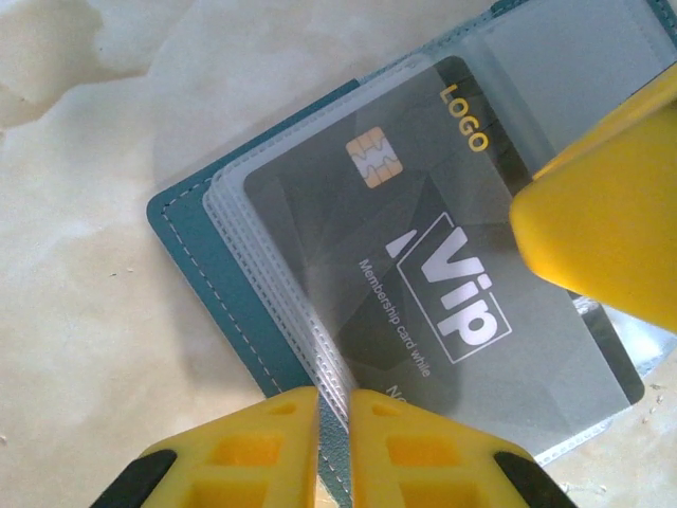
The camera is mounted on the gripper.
Prompt: quick check: the holder at (x=202, y=255) or pixel (x=557, y=19) closer to cam?
Response: the holder at (x=202, y=255)

